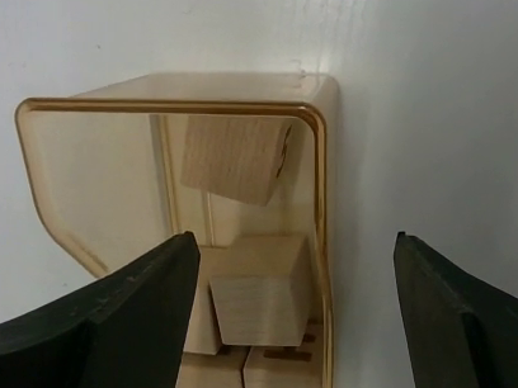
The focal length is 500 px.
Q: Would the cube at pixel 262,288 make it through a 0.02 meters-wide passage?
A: no
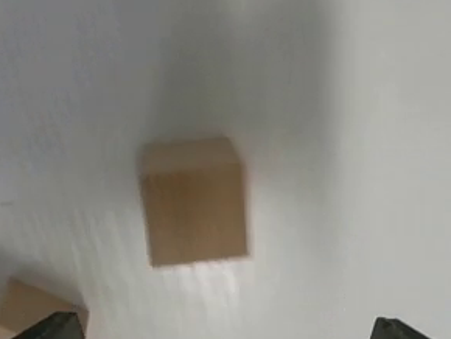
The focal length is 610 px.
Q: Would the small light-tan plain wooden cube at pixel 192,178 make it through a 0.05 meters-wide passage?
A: yes
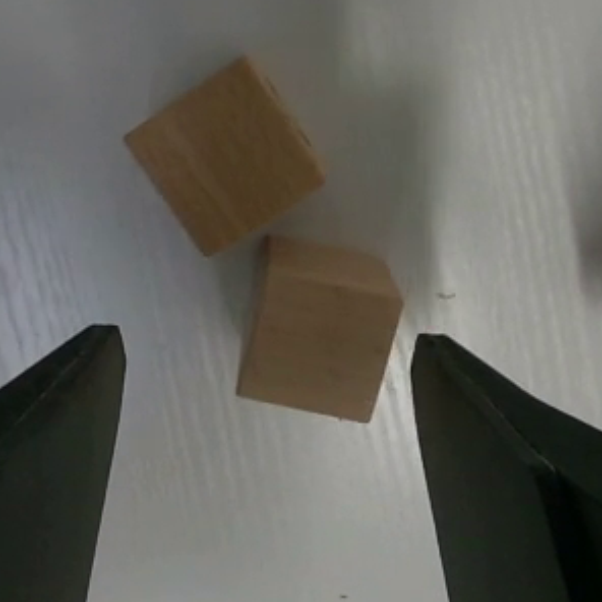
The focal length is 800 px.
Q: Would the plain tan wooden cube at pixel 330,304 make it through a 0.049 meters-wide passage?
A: yes
